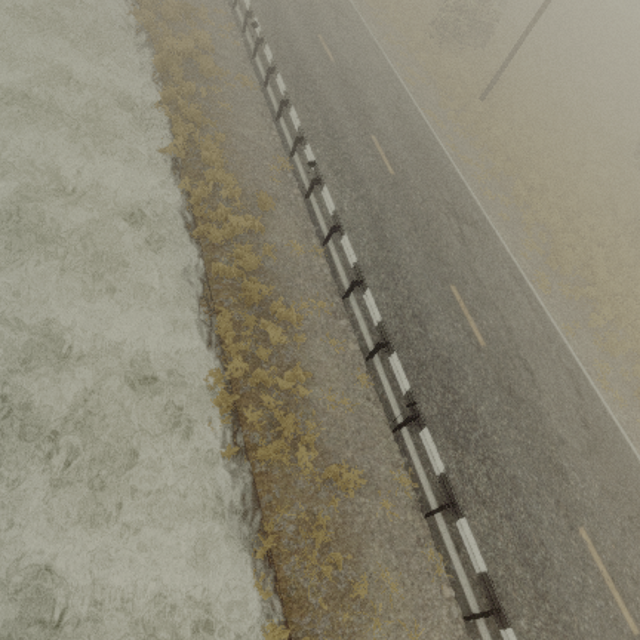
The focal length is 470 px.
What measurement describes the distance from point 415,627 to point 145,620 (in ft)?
16.3

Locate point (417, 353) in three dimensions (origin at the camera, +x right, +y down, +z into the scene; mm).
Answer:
(2628, 913, 12792)

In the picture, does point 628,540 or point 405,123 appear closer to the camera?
point 628,540

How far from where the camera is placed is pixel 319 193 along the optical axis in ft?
50.9

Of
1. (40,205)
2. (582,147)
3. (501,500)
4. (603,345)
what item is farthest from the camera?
(582,147)

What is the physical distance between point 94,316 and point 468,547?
9.71 m

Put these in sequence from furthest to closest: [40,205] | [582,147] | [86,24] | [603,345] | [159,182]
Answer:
[582,147] → [86,24] → [603,345] → [159,182] → [40,205]

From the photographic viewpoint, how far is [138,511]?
29.8 ft

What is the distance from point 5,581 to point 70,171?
10.4 meters

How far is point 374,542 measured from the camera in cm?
964

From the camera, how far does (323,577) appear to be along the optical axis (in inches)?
341

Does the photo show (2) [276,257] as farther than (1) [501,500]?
Yes

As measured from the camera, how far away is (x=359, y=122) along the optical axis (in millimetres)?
18843

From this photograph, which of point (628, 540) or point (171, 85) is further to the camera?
point (171, 85)

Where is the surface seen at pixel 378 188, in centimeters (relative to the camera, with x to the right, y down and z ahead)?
(204, -455, 1663)

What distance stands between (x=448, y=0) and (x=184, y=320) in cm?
2505

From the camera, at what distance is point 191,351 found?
1135 cm

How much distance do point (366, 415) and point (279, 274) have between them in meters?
4.54

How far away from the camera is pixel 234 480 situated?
9.81m

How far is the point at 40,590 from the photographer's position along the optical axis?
7901mm

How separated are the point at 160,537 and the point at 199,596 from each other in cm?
130

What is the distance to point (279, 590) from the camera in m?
8.74

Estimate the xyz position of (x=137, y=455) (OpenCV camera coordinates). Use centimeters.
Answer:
(-375, 279, 966)
